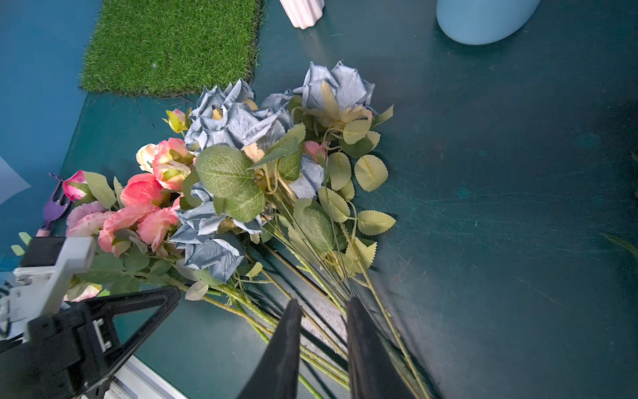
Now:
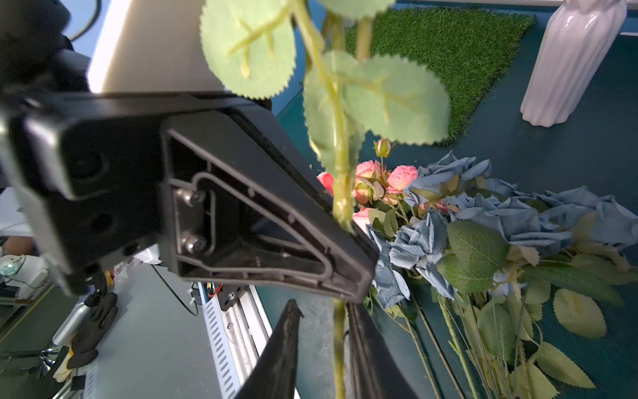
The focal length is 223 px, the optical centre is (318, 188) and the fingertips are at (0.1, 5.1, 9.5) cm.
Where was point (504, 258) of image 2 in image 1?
[251, 167]
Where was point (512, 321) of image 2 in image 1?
[326, 214]
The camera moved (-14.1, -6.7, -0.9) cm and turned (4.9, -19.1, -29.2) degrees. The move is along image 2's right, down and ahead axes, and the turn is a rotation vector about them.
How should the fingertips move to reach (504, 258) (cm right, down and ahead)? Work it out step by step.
Same point in image 1: (251, 167)
Lens distortion: small
With the camera's turn undone = (251, 167) rotated by (-4.9, 19.1, 29.2) degrees = (338, 175)
Disparity in x = 338 − 504 = -166 px
Pixels from centre = 338 − 318 = 20 px
Depth = (focal length × move right − pixels from centre × move ahead) ÷ disparity = (223 × (-14.1) − 20 × (-0.9)) ÷ (-166) = (-3144.3 − (-18)) ÷ (-166) = -3126.3 ÷ (-166) = 18.8 cm
Right of the camera ≈ 15.7 cm
Down from the camera ≈ 5.5 cm
From the fingertips = (right, down, depth) − fingertips = (15.7, 5.5, 18.8) − (0.1, 5.1, 9.5) = (15.6, 0.4, 9.3) cm
Would the fingertips close on that exact spot? no
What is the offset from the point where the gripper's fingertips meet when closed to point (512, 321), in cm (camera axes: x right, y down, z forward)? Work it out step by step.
Same point in image 1: (326, 214)
Lens distortion: small
With the camera's turn undone = (326, 214) rotated by (-4.9, 19.1, 29.2) degrees = (381, 255)
Disparity in x = 381 − 512 = -131 px
Pixels from centre = 381 − 318 = 63 px
Depth = (focal length × move right − pixels from centre × move ahead) ÷ disparity = (223 × (-14.1) − 63 × (-0.9)) ÷ (-131) = (-3144.3 − (-56.7)) ÷ (-131) = -3087.6 ÷ (-131) = 23.6 cm
Right of the camera ≈ 20.5 cm
Down from the camera ≈ 13.2 cm
From the fingertips = (right, down, depth) − fingertips = (20.5, 13.2, 23.6) − (0.1, 5.1, 9.5) = (20.4, 8.1, 14.1) cm
Would the fingertips close on that exact spot? no
